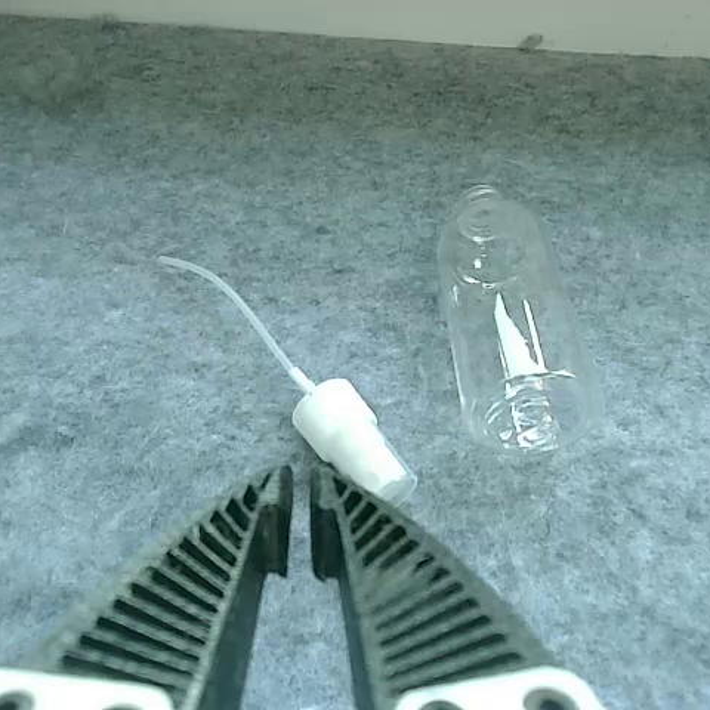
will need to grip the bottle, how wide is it Roughly 4.8 cm.
